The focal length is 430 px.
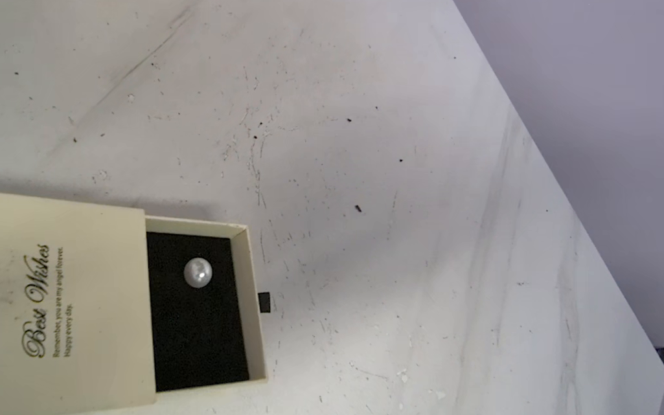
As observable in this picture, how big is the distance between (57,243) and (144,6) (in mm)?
190

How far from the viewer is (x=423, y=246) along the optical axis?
0.391m

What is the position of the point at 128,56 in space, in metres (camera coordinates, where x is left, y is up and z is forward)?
(0.128, 0.090, 0.255)

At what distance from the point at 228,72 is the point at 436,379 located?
0.842 feet

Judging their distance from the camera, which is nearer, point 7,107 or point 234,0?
point 7,107

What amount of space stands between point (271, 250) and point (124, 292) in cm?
11.9

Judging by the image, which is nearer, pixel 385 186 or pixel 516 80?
pixel 385 186

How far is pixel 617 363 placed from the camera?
55.3 centimetres

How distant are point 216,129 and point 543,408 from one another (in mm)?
353

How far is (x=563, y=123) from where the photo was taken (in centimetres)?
66.8

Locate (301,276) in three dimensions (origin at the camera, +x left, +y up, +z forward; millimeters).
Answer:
(22, -42, 286)

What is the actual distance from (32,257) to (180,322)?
0.234 feet

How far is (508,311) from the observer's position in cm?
44.1

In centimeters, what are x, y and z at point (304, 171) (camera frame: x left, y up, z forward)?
(2.3, 2.4, 32.5)

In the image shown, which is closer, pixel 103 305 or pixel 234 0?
pixel 103 305

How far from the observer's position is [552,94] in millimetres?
669

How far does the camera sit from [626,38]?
0.624m

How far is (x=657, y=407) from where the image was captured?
0.572 meters

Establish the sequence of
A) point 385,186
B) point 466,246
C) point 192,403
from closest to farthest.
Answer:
point 192,403, point 385,186, point 466,246

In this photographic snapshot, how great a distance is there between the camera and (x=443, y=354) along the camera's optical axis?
1.161 feet

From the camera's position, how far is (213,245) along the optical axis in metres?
0.221

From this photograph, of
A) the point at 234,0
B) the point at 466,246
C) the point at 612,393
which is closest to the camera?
the point at 234,0

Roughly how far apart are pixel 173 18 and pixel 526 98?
535 mm
